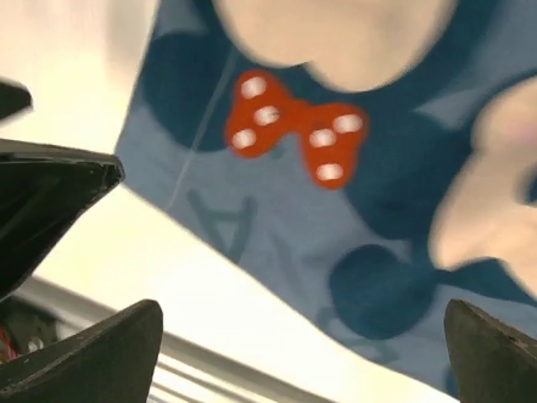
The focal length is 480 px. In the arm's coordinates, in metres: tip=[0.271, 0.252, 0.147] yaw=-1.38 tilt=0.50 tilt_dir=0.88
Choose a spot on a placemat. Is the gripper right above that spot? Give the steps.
Placemat: pixel (412, 178)
Going straight down, the gripper lands at: (385, 169)
Offset right in the image ≈ 0.016 m
Offset up in the image ≈ -0.003 m
Image right, in the arm's axes = (cos(yaw), sin(yaw)) = (cos(-1.38), sin(-1.38)) = (0.190, -0.982)
Image up, in the arm's axes = (-sin(yaw), cos(yaw)) = (0.982, 0.190)
Move = offset right × image right + offset up × image up = 0.016 × (0.190, -0.982) + (-0.003) × (0.982, 0.190) = (0.000, -0.016) m
Target = tip + move = (0.271, 0.252) + (0.000, -0.016) = (0.271, 0.236) m
Length of the move = √(0.000² + (-0.016)²) = 0.016 m
Lined up (within 0.02 m)? 0.016 < 0.02, so yes
